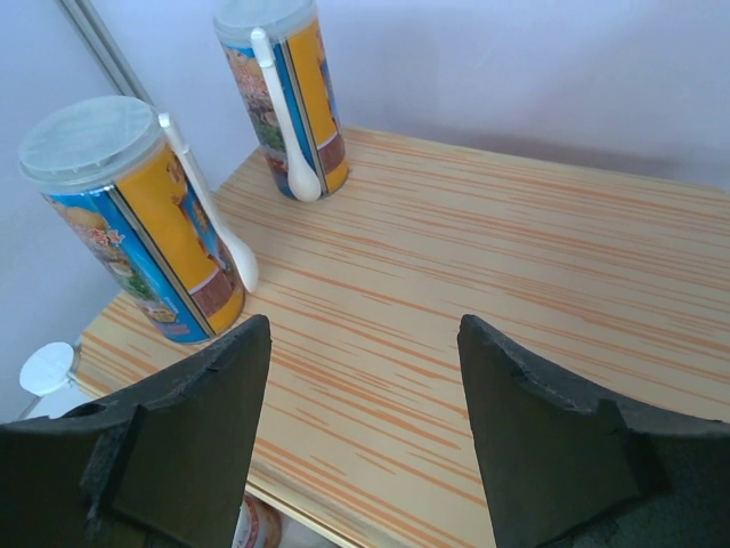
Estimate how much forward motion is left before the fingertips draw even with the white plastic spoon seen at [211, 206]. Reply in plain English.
11.0 centimetres or so.
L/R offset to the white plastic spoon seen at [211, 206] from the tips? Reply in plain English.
About 8.7 centimetres to the left.
